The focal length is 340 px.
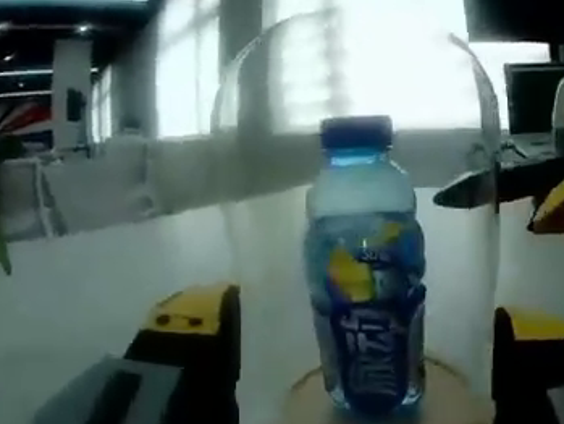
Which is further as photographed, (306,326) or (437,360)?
(306,326)

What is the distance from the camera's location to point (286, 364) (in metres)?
0.325

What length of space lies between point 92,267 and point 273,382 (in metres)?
0.488

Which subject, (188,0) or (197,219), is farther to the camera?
(188,0)

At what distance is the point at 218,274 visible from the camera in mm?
577

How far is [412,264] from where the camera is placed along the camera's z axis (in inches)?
6.81

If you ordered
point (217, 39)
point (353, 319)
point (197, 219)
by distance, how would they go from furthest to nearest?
1. point (217, 39)
2. point (197, 219)
3. point (353, 319)

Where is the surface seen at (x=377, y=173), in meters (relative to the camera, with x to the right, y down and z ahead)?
(0.048, -0.019, 0.168)

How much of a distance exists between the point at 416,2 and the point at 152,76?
3.498 m

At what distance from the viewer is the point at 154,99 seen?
12.816 feet

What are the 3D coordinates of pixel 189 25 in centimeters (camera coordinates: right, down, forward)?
(-102.9, -177.3, 301.3)

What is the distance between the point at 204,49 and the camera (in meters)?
2.859

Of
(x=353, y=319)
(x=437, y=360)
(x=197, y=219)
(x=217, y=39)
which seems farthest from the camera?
(x=217, y=39)

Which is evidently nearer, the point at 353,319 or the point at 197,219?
the point at 353,319

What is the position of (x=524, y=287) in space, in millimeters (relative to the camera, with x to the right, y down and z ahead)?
(303, 113, 361)

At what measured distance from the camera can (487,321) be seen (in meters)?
0.320

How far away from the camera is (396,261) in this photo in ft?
0.552

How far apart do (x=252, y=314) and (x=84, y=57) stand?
512.6cm

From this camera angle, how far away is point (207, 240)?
30.21 inches

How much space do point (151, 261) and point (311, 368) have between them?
444mm

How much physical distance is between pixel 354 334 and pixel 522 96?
1036mm

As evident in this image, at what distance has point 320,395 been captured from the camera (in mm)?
256

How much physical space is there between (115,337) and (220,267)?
0.826ft
